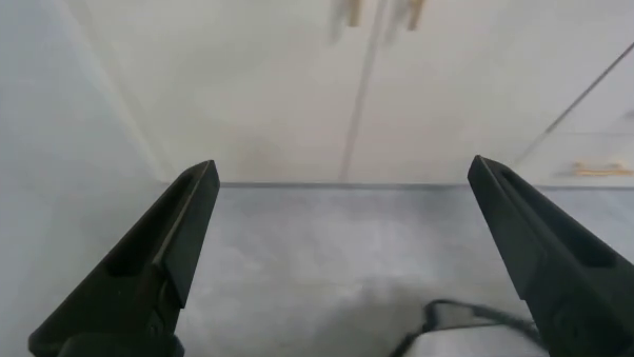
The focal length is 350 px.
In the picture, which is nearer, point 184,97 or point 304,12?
point 304,12

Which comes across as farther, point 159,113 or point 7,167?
point 159,113

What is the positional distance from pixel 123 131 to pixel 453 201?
0.801 meters

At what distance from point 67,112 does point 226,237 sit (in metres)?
0.448

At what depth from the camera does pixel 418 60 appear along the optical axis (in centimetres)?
52.0

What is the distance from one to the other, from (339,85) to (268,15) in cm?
15.9

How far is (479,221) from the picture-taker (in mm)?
915

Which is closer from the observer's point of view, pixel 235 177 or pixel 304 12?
pixel 304 12

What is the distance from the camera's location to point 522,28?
0.475 m

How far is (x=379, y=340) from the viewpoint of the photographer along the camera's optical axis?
0.736 meters

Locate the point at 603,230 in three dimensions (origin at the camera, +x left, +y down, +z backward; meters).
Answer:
(-0.798, 0.144, -0.941)

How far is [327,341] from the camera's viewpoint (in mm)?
727

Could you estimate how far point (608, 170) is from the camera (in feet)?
2.663

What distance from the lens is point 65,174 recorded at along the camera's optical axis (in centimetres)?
47.0

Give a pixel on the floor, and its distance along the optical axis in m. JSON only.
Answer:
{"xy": [332, 265], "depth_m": 0.818}

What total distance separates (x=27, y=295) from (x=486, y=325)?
2.141ft

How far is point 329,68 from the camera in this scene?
52.9 cm

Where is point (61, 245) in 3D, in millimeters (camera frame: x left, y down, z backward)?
(344, 91, -458)
